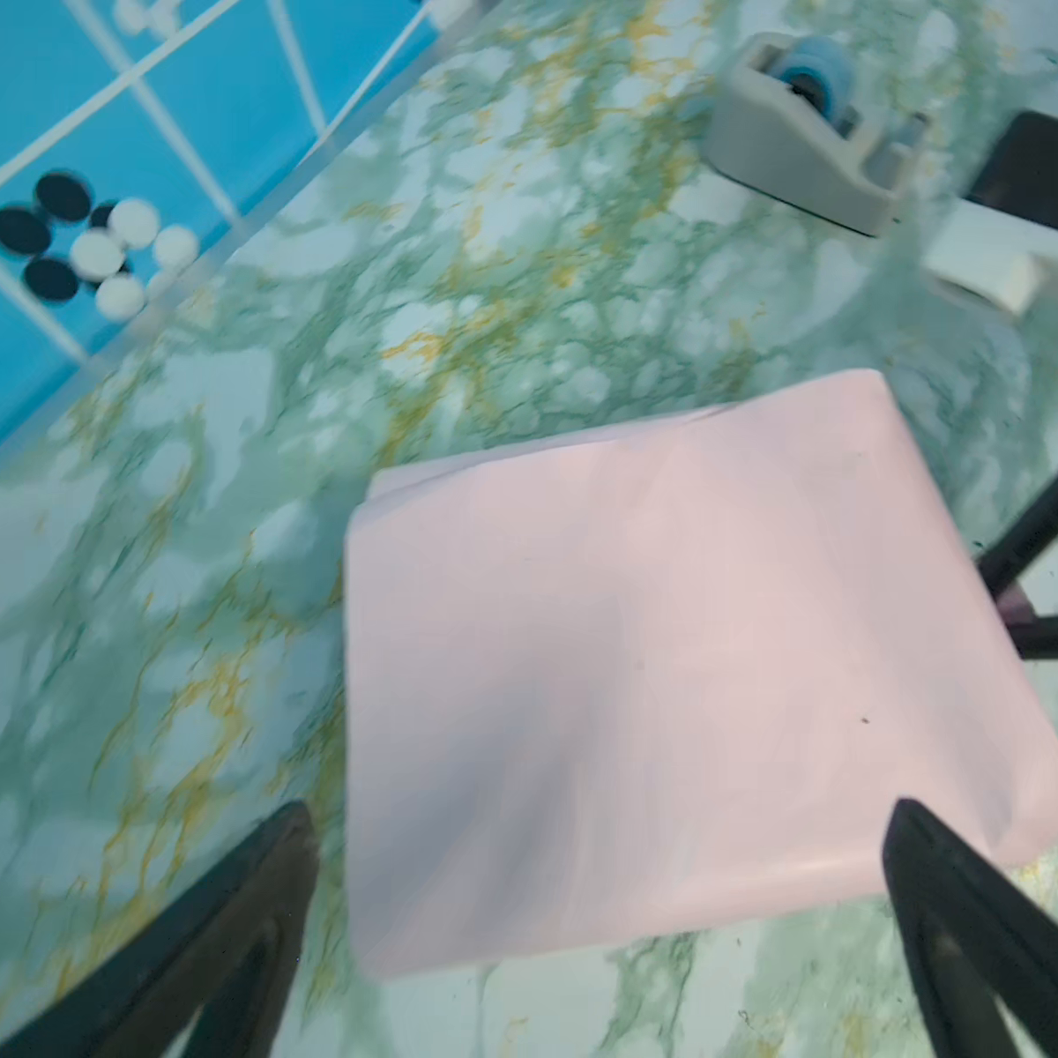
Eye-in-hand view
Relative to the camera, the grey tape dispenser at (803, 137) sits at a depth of 32 cm.
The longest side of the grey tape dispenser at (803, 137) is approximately 12 cm.
